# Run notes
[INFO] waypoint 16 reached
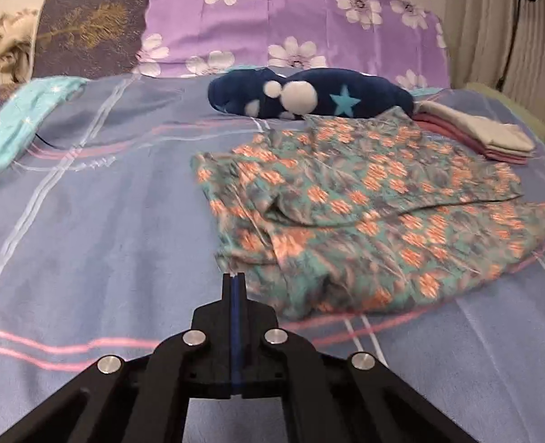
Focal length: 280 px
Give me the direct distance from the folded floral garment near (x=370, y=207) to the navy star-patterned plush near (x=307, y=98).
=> 26.4cm
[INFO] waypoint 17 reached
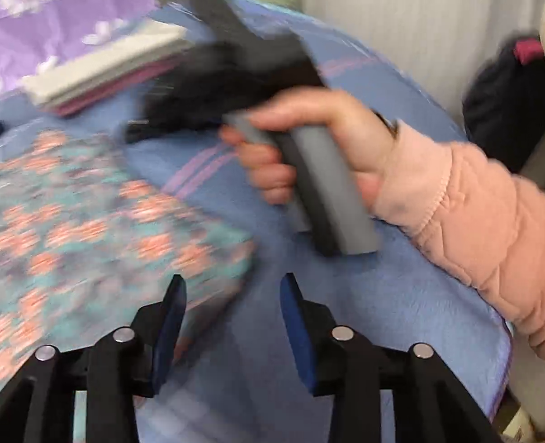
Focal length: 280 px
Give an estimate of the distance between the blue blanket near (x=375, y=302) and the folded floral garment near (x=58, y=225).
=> 23.5cm
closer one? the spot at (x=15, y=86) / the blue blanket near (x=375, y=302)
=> The blue blanket near (x=375, y=302)
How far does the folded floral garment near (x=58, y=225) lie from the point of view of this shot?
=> 16.6cm
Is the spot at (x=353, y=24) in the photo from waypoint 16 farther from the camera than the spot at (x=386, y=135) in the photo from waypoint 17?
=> Yes
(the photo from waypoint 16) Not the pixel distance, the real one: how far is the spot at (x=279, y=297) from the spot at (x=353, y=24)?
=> 124.2cm
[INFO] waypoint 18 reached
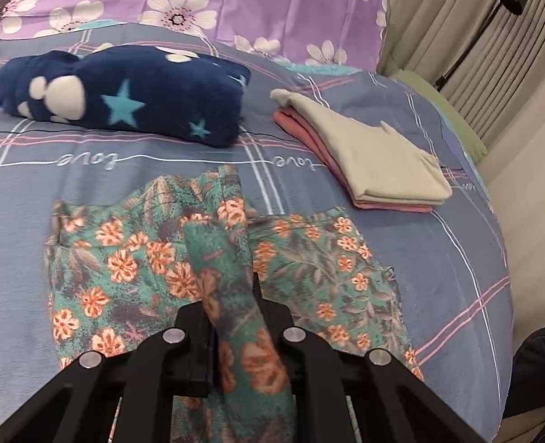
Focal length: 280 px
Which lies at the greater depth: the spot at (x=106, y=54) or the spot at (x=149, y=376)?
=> The spot at (x=106, y=54)
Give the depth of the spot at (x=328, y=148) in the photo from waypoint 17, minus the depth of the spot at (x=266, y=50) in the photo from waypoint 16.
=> -74.4cm
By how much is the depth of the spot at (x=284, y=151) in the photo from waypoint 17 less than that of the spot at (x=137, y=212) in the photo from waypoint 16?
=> 7.4cm
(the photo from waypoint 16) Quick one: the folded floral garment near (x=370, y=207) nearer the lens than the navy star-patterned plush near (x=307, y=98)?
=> Yes
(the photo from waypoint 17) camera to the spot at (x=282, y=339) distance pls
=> 14.6cm
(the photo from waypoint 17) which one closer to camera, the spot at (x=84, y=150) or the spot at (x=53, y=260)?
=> The spot at (x=53, y=260)
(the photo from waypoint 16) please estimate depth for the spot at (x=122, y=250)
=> 20.1cm
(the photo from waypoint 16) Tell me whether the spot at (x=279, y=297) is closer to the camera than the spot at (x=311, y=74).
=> Yes
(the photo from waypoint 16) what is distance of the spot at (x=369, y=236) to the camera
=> 21.1cm
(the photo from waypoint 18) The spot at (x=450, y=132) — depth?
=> 76.7cm
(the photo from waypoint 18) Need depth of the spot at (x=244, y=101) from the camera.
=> 47.4cm
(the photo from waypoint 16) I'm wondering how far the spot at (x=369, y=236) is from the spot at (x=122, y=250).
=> 19.8cm
